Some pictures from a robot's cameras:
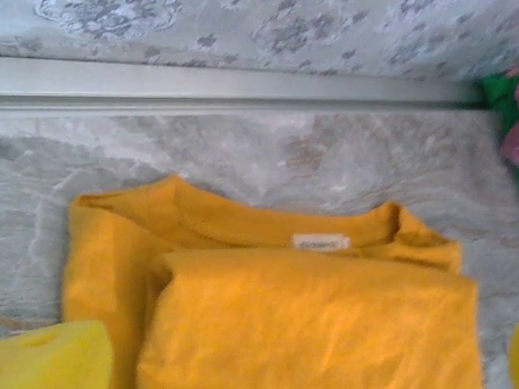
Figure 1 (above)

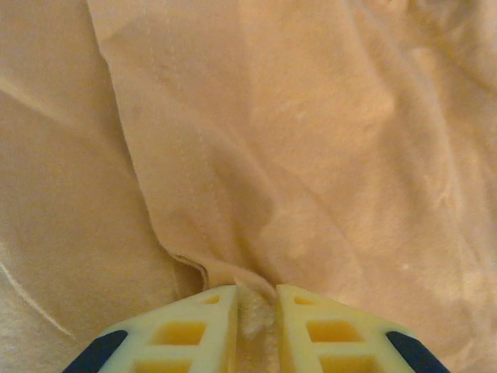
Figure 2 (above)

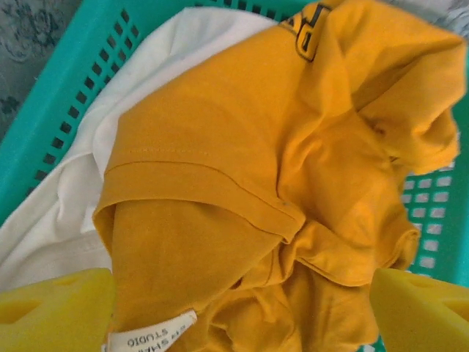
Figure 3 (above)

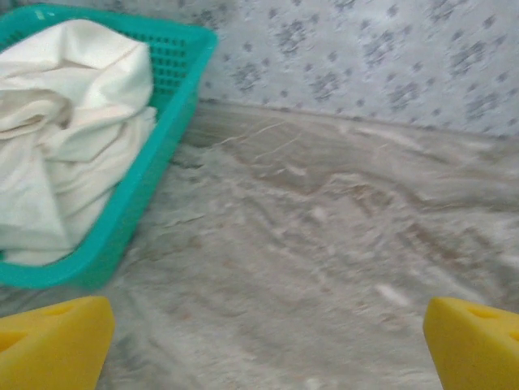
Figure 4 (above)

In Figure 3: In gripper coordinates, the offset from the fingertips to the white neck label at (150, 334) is 0.033 m left, 0.024 m down and 0.001 m back.
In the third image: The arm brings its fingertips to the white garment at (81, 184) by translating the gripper 0.088 m left, 0.000 m up and 0.070 m forward.
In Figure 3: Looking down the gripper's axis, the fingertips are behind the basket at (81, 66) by 0.108 m.
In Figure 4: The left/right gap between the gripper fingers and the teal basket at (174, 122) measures 0.087 m left.
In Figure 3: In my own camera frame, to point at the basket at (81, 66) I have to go up.
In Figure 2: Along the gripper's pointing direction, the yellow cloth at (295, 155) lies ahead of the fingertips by 0.042 m.
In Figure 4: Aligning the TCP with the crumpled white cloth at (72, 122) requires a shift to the left.
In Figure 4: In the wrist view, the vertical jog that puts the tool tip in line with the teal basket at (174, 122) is 0.006 m up.
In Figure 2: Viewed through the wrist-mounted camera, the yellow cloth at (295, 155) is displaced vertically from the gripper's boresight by 0.032 m up.
